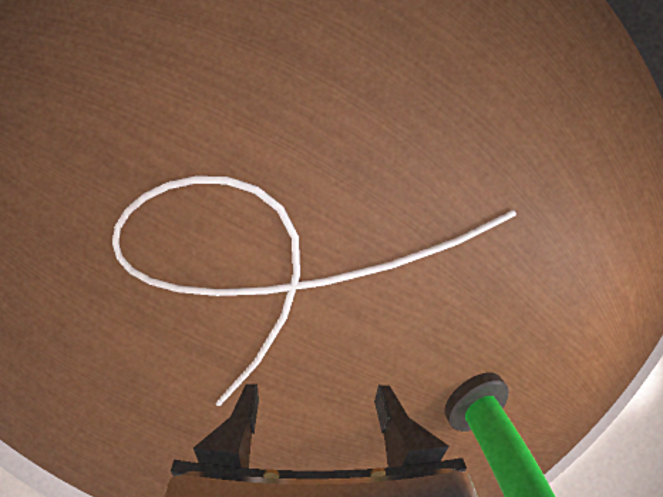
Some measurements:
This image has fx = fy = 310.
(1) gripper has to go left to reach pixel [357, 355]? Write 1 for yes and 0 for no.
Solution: 0
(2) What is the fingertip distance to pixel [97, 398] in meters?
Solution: 0.349 metres.
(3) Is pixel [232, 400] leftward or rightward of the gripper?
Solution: Left.
